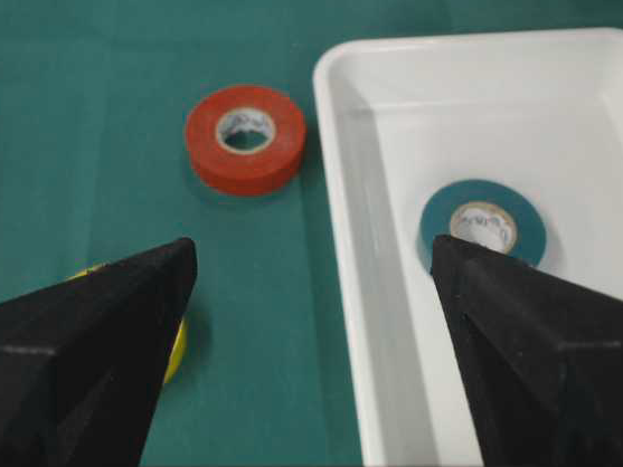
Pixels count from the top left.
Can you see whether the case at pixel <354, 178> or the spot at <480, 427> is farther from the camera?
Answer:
the case at pixel <354, 178>
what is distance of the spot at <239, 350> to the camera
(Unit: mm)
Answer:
393 mm
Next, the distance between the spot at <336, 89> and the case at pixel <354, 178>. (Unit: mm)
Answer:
57 mm
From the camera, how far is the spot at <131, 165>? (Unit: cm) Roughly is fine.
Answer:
46 cm
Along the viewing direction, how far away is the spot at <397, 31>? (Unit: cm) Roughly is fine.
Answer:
51 cm
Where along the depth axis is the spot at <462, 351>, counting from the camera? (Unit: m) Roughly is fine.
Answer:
0.13 m
